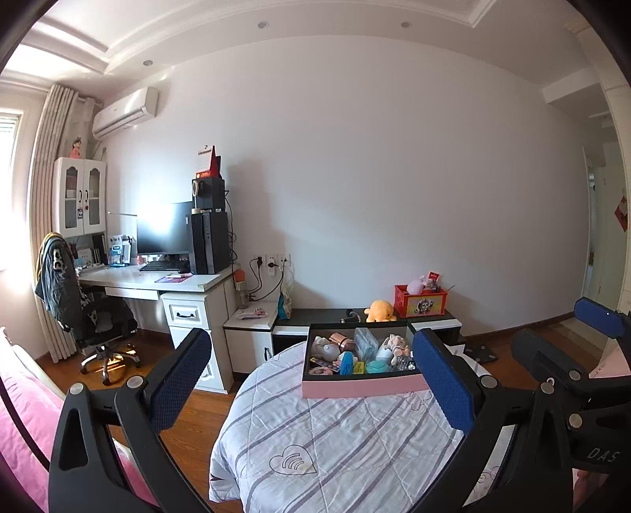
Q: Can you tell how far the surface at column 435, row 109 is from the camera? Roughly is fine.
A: The surface at column 435, row 109 sits about 1.4 m away.
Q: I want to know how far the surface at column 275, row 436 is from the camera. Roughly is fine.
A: 0.3 m.
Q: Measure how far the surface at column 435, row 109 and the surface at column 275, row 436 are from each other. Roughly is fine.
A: That's roughly 2.1 m.
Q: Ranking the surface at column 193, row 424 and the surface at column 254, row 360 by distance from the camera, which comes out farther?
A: The surface at column 254, row 360 is farther.
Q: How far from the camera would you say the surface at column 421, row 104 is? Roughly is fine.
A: Roughly 1.4 m.
